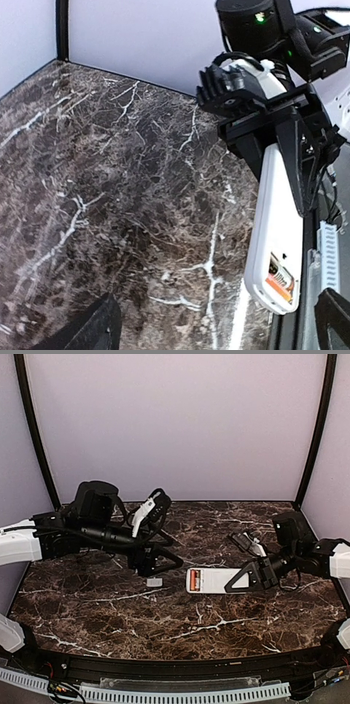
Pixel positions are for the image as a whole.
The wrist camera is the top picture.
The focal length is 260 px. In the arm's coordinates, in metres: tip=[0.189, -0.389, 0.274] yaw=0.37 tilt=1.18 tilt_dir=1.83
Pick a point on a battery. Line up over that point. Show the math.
Battery: at (280, 278)
Where the gripper would land: (165, 346)
Offset right in the picture: about 0.048 m
Offset up in the picture: about 0.027 m
Picture right, in the arm's axes = (cos(yaw), sin(yaw)) = (cos(0.37), sin(0.37)) = (0.932, 0.362)
Picture up, in the arm's axes = (-sin(yaw), cos(yaw)) = (-0.362, 0.932)
Move = offset right * picture right + offset up * picture up = 0.048 * (0.932, 0.362) + 0.027 * (-0.362, 0.932) = (0.035, 0.043) m
New position = tip + move = (0.189, -0.389) + (0.035, 0.043) = (0.224, -0.346) m
Distance to move = sqrt(0.035^2 + 0.043^2) = 0.055 m
Lined up to begin with (within 0.02 m)? 0.055 >= 0.02, so no
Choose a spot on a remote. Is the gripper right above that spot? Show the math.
Remote: at (276, 214)
Where the gripper would land: (165, 346)
Offset right in the picture: about 0.045 m
Offset up in the picture: about 0.065 m
Picture right, in the arm's axes = (cos(yaw), sin(yaw)) = (cos(0.37), sin(0.37)) = (0.932, 0.362)
Picture up, in the arm's axes = (-sin(yaw), cos(yaw)) = (-0.362, 0.932)
Move = offset right * picture right + offset up * picture up = 0.045 * (0.932, 0.362) + 0.065 * (-0.362, 0.932) = (0.018, 0.077) m
New position = tip + move = (0.189, -0.389) + (0.018, 0.077) = (0.207, -0.312) m
Distance to move = sqrt(0.018^2 + 0.077^2) = 0.079 m
Lined up (within 0.02 m)? 0.079 >= 0.02, so no
